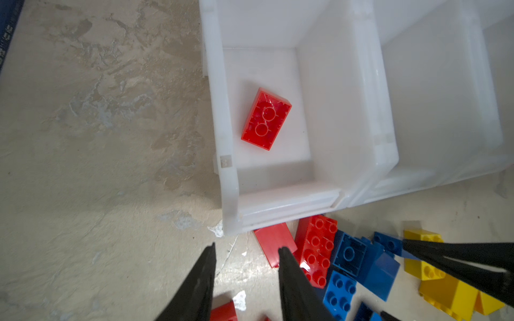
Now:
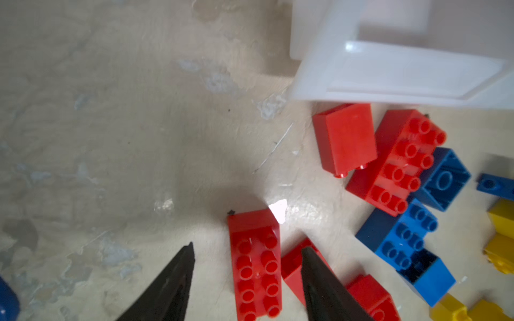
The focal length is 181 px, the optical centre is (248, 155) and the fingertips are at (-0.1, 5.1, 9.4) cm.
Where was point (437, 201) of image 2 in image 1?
[348, 270]
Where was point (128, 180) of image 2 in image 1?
[127, 304]
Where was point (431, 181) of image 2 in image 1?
[338, 257]
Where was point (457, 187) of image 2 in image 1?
[360, 255]
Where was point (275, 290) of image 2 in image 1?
out of view
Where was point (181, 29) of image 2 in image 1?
[158, 198]
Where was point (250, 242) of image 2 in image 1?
out of view
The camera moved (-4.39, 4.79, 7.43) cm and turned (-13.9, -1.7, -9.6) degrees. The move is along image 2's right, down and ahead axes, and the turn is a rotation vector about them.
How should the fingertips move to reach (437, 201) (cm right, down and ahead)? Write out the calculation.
Match in image 1: (348, 270)
Lens distortion: small
Corrected for the turn = (348, 270) rotated by (13.9, 1.7, 9.6) degrees = (327, 230)
Parallax in x = 327 − 437 = -110 px
Pixels from centre = 327 − 248 = 79 px
Depth = (focal length × move right − pixels from centre × move ahead) ÷ parallax = (181 × (-4.39) − 79 × 7.43) ÷ (-110) = (-794.59 − 586.97) ÷ (-110) = -1381.56 ÷ (-110) = 12.6 cm
Right of the camera ≈ 13.2 cm
Down from the camera ≈ 3.0 cm
From the fingertips = (right, down, depth) − fingertips = (13.2, 3.0, 12.6) − (-0.1, 5.1, 9.4) = (13.3, -2.1, 3.2) cm
Would the fingertips close on that exact spot? no
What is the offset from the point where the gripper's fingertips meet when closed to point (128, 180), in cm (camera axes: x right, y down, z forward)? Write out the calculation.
Match in image 1: (127, 304)
Lens distortion: small, but non-square pixels can throw off triangulation
Estimated depth ≈ 11.0 cm
Right of the camera = (x − centre x) × depth ÷ focal length = (128 − 248) × 11.0 ÷ 181 = -7.3 cm
Down from the camera = (y − centre y) × depth ÷ focal length = (180 − 155) × 11.0 ÷ 181 = 1.5 cm
From the fingertips = (right, down, depth) − fingertips = (-7.3, 1.5, 11.0) − (-0.1, 5.1, 9.4) = (-7.2, -3.6, 1.6) cm
Would the fingertips close on that exact spot? no
